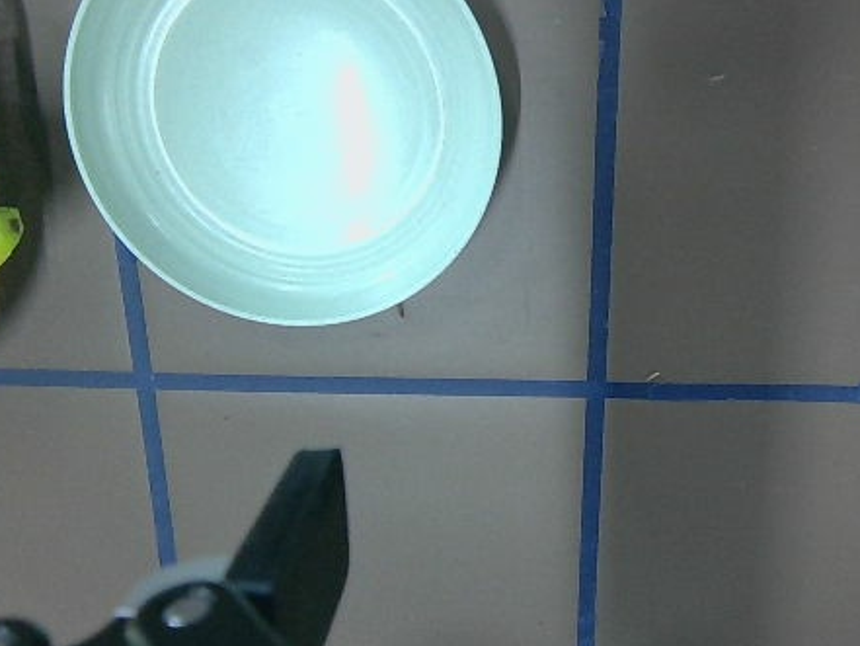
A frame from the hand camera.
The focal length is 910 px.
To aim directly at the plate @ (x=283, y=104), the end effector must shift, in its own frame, up.
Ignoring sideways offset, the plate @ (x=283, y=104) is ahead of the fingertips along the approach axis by 278 millimeters.
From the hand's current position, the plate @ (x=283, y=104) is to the left.
